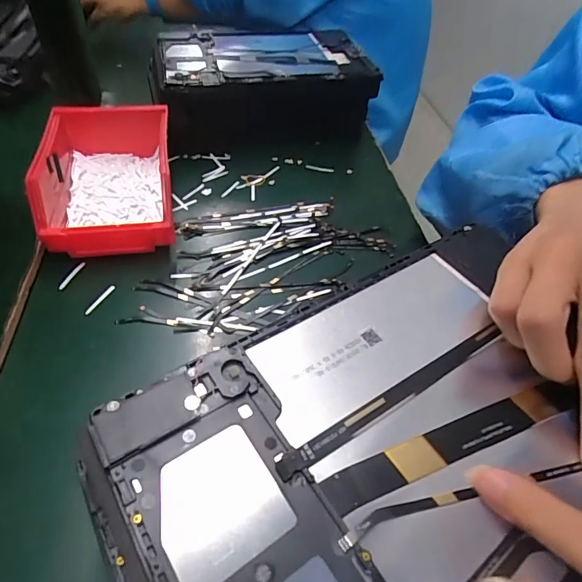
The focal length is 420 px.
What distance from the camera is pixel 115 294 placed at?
0.337 meters

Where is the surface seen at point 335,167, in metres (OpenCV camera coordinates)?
(0.050, -0.142, 0.483)

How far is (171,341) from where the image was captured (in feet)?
1.047

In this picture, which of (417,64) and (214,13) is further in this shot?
(417,64)

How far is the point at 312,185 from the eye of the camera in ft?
1.547

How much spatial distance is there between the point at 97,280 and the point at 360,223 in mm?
251

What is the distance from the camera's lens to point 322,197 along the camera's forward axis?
1.520ft

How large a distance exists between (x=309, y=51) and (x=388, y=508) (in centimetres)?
51.0

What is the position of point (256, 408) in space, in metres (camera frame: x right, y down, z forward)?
(-0.014, 0.047, 0.172)

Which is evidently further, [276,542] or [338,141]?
[338,141]

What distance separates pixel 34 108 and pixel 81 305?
0.994ft

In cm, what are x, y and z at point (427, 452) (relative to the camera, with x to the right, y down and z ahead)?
(5.3, 6.3, 17.0)

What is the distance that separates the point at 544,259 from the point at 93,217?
339 mm

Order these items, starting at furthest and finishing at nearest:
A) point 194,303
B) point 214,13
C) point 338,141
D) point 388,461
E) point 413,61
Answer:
point 413,61 > point 214,13 > point 338,141 > point 194,303 > point 388,461

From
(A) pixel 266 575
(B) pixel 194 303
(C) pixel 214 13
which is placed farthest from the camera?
(C) pixel 214 13

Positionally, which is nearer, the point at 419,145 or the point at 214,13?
the point at 214,13

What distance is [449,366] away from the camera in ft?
0.651

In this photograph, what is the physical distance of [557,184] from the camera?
0.251 metres

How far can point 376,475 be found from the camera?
0.162 meters

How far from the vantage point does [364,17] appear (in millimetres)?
692

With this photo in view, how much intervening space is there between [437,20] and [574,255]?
83.5 centimetres

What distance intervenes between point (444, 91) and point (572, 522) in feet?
3.287

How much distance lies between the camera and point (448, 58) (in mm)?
897
